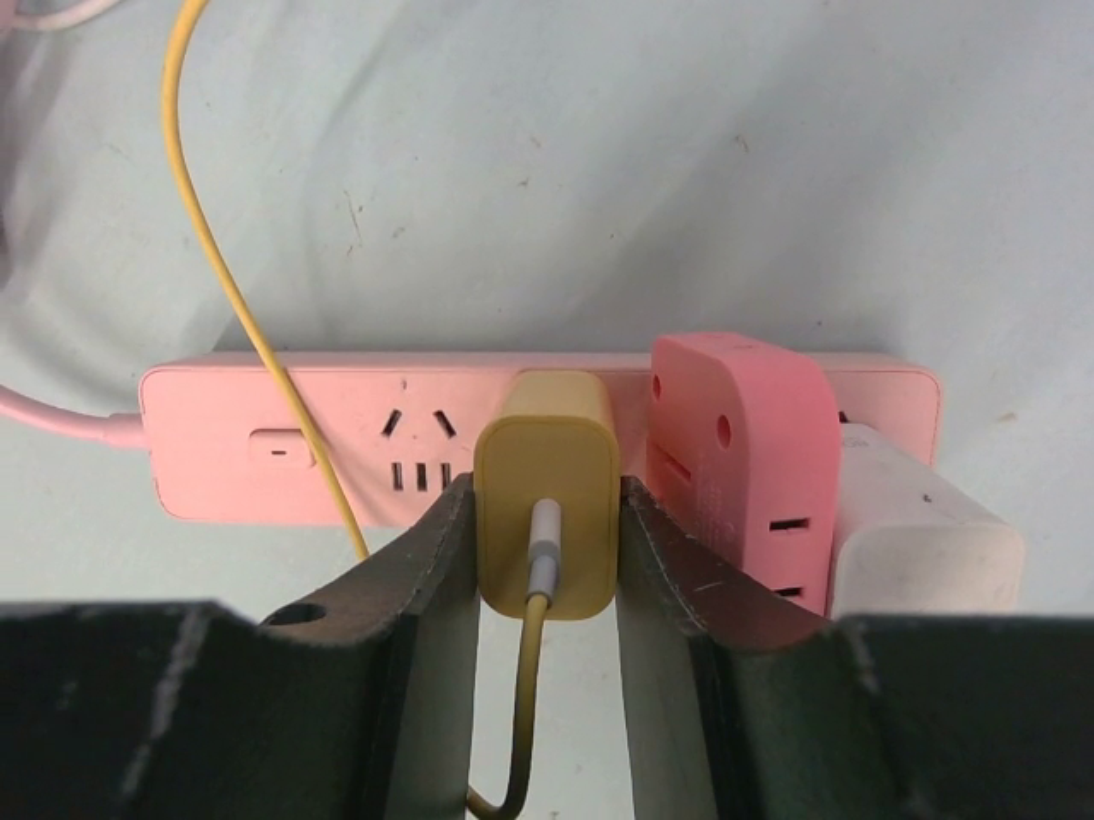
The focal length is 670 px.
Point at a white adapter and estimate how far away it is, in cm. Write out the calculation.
Location: (923, 538)
Endpoints: (837, 519), (1018, 532)
Size in the image = √((1018 − 837)² + (532 − 519)²) = 181 px
True size ≈ 3.1 cm
Distance from the camera = focal length × true size ÷ size in the image = 670 × 3.1 ÷ 181 = 11.5 cm
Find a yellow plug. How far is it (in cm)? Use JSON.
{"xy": [544, 451], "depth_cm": 12.3}
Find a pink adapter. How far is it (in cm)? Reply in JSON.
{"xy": [744, 451], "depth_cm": 10.9}
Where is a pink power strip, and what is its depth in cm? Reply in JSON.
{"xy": [327, 445], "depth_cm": 17.1}
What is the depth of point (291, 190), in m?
0.19
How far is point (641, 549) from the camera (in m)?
0.10
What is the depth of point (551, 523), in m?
0.12
